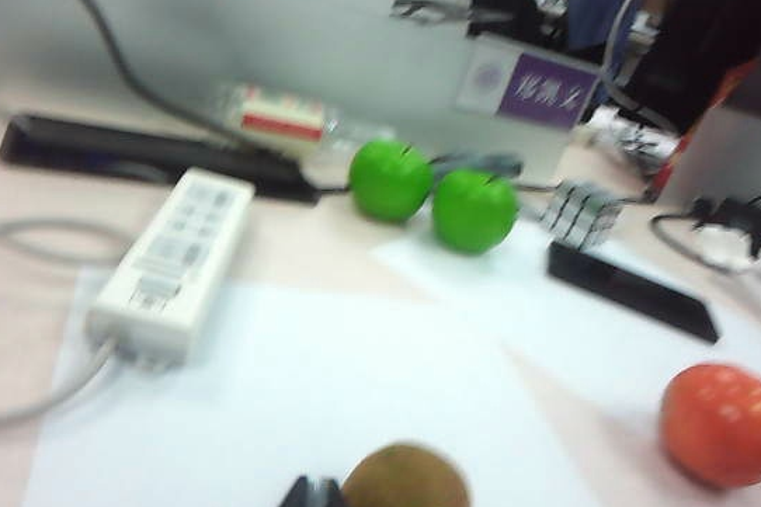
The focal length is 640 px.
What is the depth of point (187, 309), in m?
0.356
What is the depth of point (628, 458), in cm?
41.7
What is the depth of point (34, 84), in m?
0.613
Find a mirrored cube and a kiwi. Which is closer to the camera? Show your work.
Mirrored cube: pixel (583, 212), depth: about 70.9 cm
Kiwi: pixel (410, 506), depth: about 26.5 cm
Compare the depths: 26.5 < 70.9
Closer: kiwi
